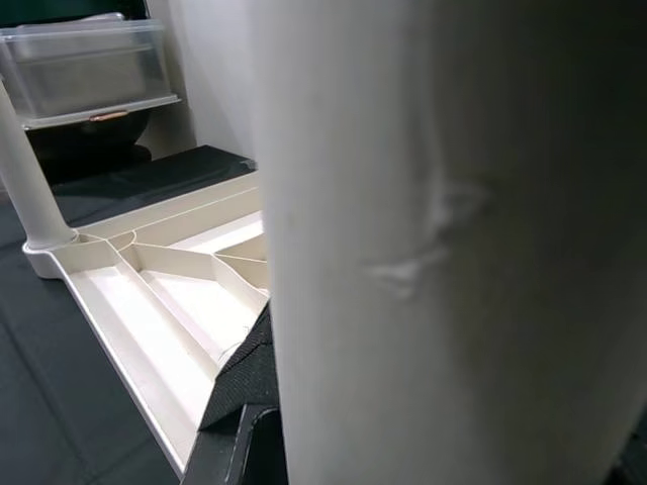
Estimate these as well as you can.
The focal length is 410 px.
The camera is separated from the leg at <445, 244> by 0.043 metres.
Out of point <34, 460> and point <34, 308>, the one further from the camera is point <34, 308>.
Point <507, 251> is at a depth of 0.043 metres.
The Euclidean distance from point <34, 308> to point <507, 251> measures 0.461 metres.
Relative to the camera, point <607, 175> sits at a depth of 0.039 metres.
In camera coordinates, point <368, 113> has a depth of 0.039 metres.
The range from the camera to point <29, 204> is 0.412 metres.
